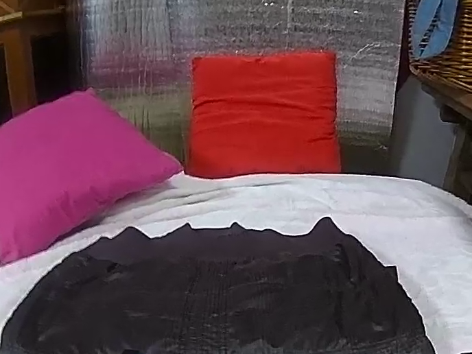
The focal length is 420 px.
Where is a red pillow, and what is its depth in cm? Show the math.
Pixel: (263, 114)
Opposite edges: (192, 117), (336, 111)
Span in pixels = √((336 - 192)² + (117 - 111)²) = 144 px
Physical span ≈ 39.9 cm
Distance = focal length × physical span / span in pixels = 420 × 39.9 / 144 = 116.4 cm
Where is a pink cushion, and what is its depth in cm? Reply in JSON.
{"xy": [69, 158], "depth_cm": 72.2}
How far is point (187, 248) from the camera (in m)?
0.666
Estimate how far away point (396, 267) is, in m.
0.691
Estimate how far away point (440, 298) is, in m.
0.623
